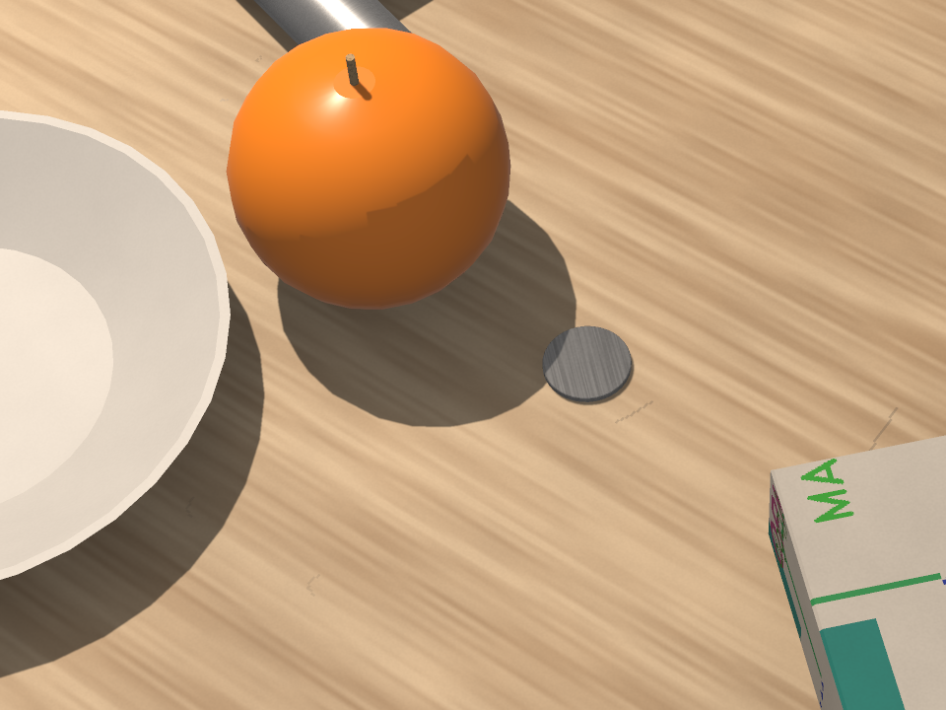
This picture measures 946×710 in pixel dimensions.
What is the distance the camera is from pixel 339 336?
2.454ft

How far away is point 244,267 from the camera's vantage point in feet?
2.511

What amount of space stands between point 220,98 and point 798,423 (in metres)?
0.214

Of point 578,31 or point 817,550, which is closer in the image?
point 817,550

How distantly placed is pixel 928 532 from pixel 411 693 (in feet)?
0.462

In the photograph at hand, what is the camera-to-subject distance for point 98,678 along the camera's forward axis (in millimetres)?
689

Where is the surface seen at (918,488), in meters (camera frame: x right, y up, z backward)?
(0.115, -0.034, -0.665)

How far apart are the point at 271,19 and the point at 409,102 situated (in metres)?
0.134

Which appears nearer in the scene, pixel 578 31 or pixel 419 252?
pixel 419 252

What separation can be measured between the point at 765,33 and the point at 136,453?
0.241m

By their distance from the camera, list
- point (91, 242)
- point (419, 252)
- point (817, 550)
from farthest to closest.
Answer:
point (91, 242)
point (419, 252)
point (817, 550)

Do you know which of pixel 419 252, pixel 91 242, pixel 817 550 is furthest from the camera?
pixel 91 242

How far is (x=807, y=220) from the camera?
2.492ft

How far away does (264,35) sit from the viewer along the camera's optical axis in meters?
0.819

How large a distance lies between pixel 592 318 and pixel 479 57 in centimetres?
10.7

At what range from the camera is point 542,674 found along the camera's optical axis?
680mm

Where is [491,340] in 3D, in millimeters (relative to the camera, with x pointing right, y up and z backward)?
(5, 4, -743)

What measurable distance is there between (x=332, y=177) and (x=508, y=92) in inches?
4.57

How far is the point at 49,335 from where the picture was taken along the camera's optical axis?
0.751 meters

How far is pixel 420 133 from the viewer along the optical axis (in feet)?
2.297

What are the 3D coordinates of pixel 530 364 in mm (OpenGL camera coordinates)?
(16, -3, -737)

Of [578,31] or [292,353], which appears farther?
[578,31]

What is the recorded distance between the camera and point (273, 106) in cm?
71.0
